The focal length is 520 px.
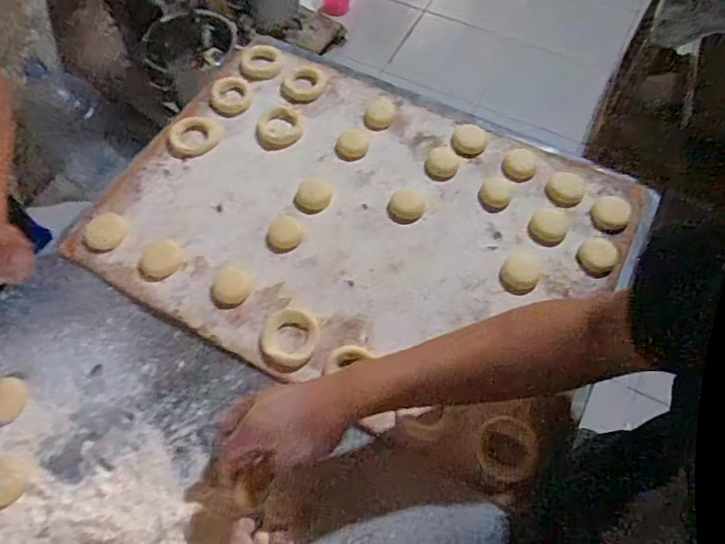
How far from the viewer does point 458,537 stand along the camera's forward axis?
0.488 m

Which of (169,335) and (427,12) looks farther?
(427,12)

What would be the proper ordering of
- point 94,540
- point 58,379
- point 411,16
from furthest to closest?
point 411,16
point 58,379
point 94,540

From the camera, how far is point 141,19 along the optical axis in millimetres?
1566

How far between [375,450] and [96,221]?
16.85 inches

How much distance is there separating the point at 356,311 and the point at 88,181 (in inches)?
62.24

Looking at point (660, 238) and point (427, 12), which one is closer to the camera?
point (660, 238)

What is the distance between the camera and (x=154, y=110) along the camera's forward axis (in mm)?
1727

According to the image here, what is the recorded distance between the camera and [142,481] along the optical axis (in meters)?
0.513

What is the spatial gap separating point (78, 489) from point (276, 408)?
23.6cm

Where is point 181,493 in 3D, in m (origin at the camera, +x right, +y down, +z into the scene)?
(-0.178, 0.218, 0.509)

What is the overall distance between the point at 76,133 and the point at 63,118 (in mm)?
60

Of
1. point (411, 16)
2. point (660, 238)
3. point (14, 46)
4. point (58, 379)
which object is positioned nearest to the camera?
point (58, 379)

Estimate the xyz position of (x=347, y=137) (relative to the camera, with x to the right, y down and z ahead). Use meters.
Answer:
(-0.020, -0.178, 0.687)

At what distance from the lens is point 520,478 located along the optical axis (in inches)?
19.85

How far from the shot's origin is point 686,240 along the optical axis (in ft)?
2.066

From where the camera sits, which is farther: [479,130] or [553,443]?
[479,130]

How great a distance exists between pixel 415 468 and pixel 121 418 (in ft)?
1.023

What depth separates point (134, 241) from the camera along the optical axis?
0.623 meters

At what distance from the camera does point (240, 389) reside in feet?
1.835

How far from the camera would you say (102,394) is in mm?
559

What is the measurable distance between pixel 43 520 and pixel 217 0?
1.704 meters

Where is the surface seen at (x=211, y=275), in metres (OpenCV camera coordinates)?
(-0.178, 0.004, 0.611)
